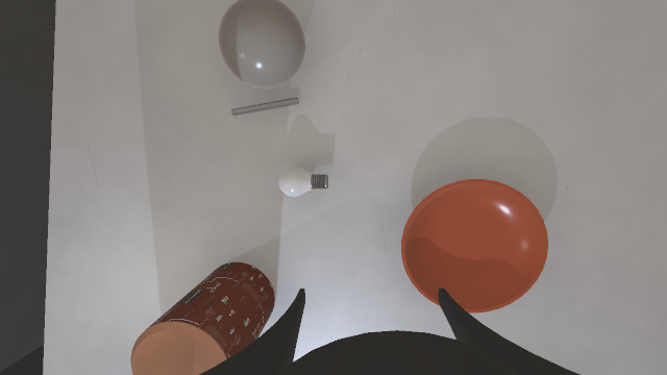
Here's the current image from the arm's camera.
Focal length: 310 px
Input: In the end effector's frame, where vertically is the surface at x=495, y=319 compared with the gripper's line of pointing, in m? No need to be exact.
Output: 0.10 m down
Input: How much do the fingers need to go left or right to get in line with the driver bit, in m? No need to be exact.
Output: 0.09 m left
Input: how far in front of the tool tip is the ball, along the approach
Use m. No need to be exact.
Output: 0.09 m
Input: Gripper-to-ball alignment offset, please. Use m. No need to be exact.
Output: 0.07 m left; 0.14 m up
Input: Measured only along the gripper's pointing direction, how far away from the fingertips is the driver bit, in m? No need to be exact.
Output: 0.15 m
